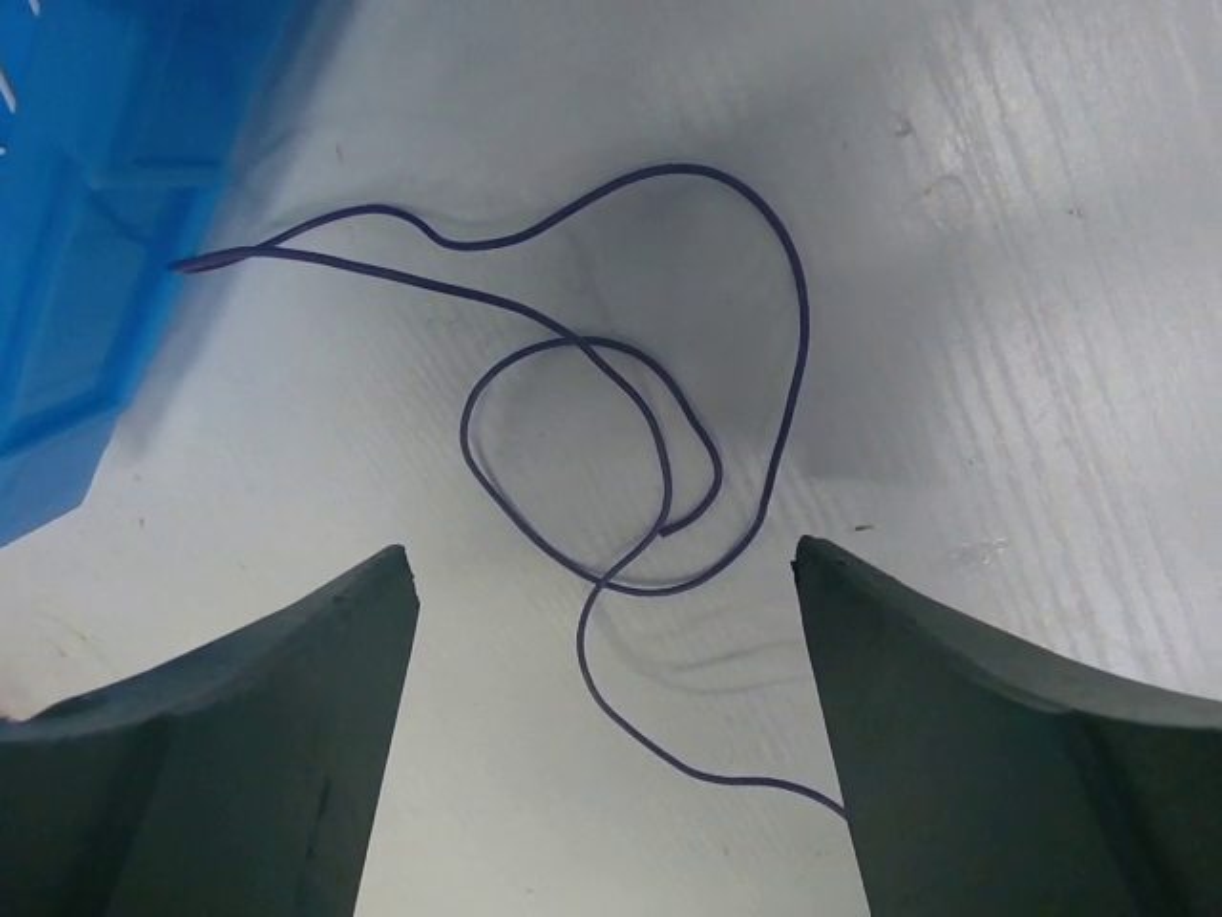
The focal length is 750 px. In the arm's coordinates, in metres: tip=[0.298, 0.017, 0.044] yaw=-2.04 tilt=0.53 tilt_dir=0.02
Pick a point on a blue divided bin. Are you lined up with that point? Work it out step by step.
Blue divided bin: pixel (125, 94)
Spot straight below the gripper: (646, 484)
Error right in the image ≈ -0.071 m
Error up in the image ≈ 0.084 m
Image right, in the arm's axes = (cos(yaw), sin(yaw)) = (cos(-2.04), sin(-2.04)) = (-0.452, -0.892)
Image up, in the arm's axes = (-sin(yaw), cos(yaw)) = (0.892, -0.452)
Move = error right × image right + error up × image up = -0.071 × (-0.452, -0.892) + 0.084 × (0.892, -0.452) = (0.107, 0.025) m
New position = tip + move = (0.298, 0.017) + (0.107, 0.025) = (0.405, 0.042) m
Length of the move = √(0.107² + 0.025²) = 0.110 m
Lined up (within 0.02 m)? 0.110 ≥ 0.02, so no
